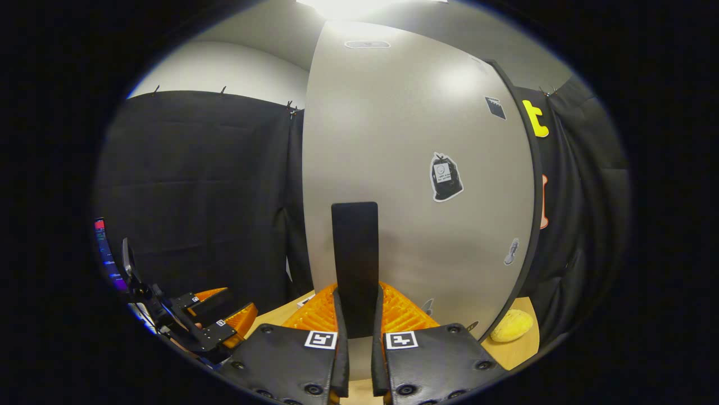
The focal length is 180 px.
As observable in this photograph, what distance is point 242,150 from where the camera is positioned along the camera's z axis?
0.983 metres

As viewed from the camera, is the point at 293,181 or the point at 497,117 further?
the point at 293,181

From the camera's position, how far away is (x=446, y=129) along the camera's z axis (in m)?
0.129

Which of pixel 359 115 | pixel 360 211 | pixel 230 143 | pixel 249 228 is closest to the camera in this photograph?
pixel 360 211

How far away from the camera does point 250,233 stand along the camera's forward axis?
1.110 m

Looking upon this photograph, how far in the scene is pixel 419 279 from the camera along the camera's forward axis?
141 mm

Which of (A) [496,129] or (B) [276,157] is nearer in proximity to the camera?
(A) [496,129]

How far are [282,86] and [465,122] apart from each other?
222.4 cm

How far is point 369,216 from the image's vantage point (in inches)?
4.50

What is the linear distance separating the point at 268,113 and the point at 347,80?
124.2 centimetres

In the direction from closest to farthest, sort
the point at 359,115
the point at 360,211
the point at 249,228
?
the point at 360,211 < the point at 359,115 < the point at 249,228

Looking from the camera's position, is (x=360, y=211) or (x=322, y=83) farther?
(x=322, y=83)

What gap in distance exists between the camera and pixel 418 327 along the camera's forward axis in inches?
2.85

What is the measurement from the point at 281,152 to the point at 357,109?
121.3 cm

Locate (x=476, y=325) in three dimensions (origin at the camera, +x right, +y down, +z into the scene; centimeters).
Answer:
(13.0, 15.2, 12.9)

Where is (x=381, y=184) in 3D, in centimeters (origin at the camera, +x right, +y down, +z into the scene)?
(1.7, -2.0, 14.2)

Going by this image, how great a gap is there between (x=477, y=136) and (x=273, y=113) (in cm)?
135.6

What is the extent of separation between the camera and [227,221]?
991 millimetres

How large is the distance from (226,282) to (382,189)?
1.206 meters

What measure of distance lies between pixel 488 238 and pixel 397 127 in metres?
0.135

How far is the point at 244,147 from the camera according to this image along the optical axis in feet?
3.236

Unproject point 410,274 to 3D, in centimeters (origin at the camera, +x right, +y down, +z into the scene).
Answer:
(4.3, 6.7, 14.2)

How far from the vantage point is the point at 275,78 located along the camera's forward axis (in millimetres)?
1384
